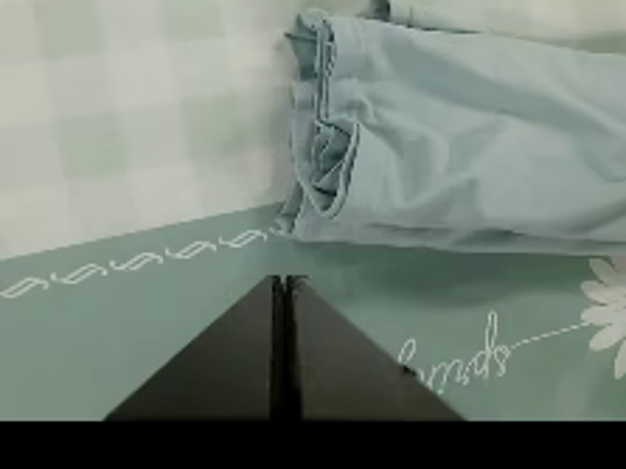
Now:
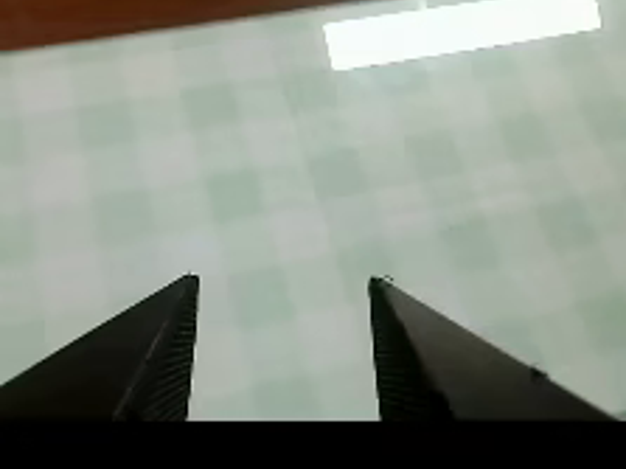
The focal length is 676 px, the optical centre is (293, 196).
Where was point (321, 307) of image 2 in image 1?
[247, 26]
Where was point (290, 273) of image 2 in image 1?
out of view
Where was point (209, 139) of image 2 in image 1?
out of view
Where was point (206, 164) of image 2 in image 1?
out of view
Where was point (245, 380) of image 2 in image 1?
[167, 88]
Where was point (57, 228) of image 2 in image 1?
out of view
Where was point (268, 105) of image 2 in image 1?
out of view
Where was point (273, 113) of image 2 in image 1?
out of view
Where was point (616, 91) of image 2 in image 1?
out of view
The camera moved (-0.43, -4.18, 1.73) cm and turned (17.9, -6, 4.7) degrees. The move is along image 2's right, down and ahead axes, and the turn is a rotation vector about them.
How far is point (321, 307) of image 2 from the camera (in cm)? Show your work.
In image 1: (247, 26)
Lens distortion: small
With the camera's turn undone = (247, 26) rotated by (-17.9, 6, -4.7) degrees = (314, 242)
Parallax in y = 242 − 307 = -65 px
Pixels from centre = 242 − 196 = 46 px
Depth = (focal length × move down − pixels from centre × move ahead) / parallax = (676 × (-4.18) − 46 × 1.73) / (-65) = (-2825.68 − 79.58) / (-65) = -2905.26 / (-65) = 44.7 cm
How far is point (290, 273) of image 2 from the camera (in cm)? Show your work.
In image 1: out of view, so can't triangulate
Depth ≈ 45.3 cm
